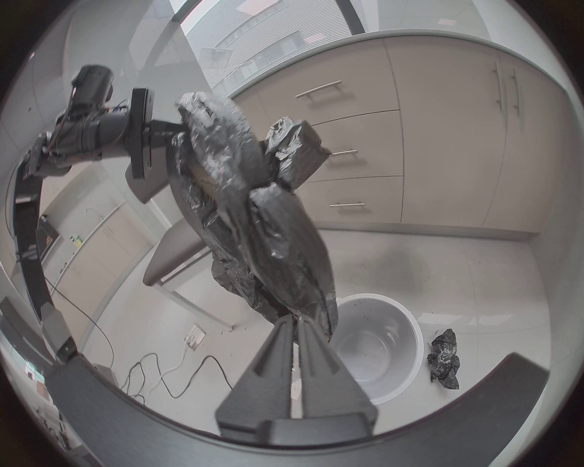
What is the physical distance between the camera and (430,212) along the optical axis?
49.2 cm

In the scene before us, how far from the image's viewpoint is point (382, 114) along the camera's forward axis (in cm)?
36.1

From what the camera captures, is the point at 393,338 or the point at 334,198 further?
the point at 334,198

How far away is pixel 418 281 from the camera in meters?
0.497

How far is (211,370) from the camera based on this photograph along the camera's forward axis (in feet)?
1.615

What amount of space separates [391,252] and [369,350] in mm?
423

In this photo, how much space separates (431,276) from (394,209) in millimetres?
311

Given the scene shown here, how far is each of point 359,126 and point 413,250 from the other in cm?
56.0

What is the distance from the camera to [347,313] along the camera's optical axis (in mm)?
362

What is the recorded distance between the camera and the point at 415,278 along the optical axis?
1.676ft

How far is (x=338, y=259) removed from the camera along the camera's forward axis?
72.7 centimetres

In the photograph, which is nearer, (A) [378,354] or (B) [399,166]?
(A) [378,354]

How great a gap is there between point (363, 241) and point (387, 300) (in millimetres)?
484

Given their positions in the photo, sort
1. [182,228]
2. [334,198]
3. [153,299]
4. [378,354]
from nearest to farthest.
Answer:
[378,354], [182,228], [334,198], [153,299]

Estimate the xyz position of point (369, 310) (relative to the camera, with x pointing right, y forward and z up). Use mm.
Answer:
(198, 354, -197)

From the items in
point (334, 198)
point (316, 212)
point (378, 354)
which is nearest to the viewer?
point (378, 354)

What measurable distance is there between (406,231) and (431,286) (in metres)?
0.299

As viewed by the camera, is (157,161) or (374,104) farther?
(157,161)

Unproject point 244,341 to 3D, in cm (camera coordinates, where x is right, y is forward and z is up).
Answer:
(-19.7, 56.7, -45.0)

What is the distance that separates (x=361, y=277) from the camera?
2.010 feet

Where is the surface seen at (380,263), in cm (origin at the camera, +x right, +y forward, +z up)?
(38.5, 62.5, -12.9)

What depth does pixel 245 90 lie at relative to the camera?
459 millimetres

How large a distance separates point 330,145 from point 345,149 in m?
0.053
